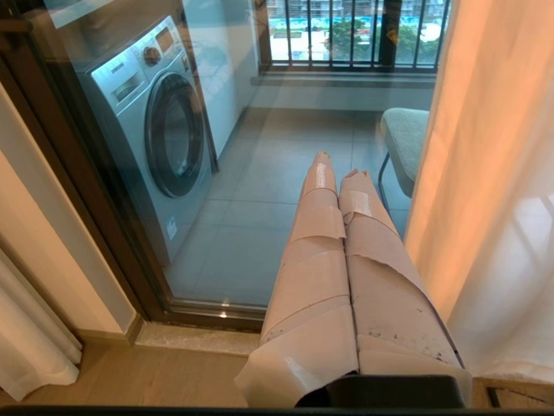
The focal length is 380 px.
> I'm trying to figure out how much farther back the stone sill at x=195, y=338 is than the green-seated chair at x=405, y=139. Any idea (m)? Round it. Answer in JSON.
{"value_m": 0.5}
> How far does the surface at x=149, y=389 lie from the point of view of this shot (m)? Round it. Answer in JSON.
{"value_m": 1.2}
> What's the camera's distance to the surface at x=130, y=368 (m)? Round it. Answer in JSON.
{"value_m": 1.2}
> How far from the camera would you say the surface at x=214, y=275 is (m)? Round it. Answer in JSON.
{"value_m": 1.2}
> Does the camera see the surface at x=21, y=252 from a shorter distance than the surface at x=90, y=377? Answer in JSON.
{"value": true}
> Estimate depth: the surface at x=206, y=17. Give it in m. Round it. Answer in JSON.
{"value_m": 0.7}
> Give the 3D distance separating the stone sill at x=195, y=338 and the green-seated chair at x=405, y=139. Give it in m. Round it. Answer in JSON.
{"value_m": 0.9}
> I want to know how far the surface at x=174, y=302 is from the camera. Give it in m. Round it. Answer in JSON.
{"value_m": 1.3}
